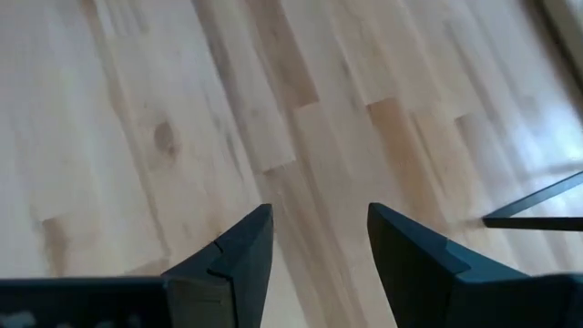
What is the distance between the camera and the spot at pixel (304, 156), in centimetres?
28.7 cm from the camera.
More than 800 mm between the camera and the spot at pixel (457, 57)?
no
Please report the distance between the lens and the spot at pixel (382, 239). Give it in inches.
Its depth is about 3.6 in.
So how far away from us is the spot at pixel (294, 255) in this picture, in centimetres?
It's about 26.8 cm away.
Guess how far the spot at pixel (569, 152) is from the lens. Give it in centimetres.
34.1 cm or so.
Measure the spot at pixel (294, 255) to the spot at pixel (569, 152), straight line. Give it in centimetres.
About 34.3 cm, straight-line.
